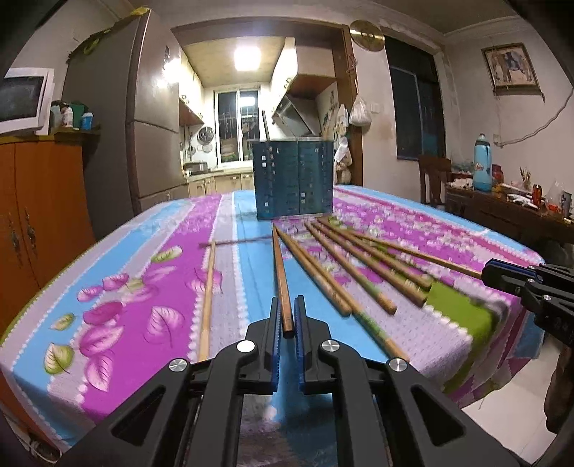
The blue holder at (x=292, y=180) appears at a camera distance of 0.36 meters.
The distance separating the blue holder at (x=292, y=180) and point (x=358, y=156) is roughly 1.42 meters.
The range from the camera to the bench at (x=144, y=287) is 0.18 meters.
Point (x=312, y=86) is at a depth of 1.81 meters.
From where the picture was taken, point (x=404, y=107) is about 1.51 meters away.
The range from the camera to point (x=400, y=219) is 0.37 meters.
